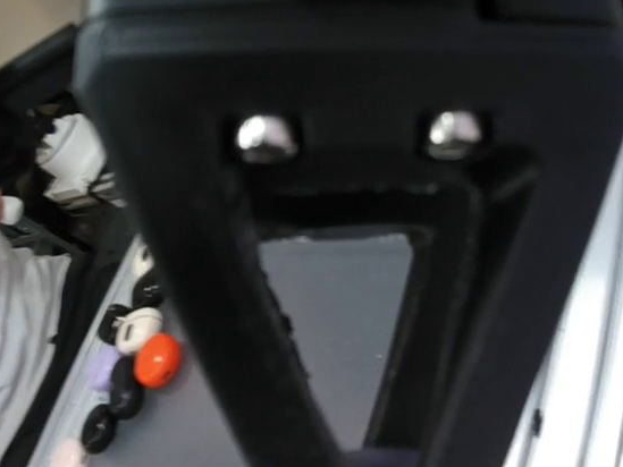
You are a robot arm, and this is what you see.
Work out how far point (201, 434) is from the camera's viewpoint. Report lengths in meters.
Roughly 0.436 meters.
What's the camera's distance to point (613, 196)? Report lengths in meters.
0.313 meters, roughly.
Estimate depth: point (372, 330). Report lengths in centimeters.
About 38.1 centimeters.
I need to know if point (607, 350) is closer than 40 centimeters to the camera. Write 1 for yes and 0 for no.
1
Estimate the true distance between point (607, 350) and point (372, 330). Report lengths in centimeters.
It comes to 15.5 centimeters.
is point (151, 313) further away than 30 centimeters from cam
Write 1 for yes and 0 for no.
1
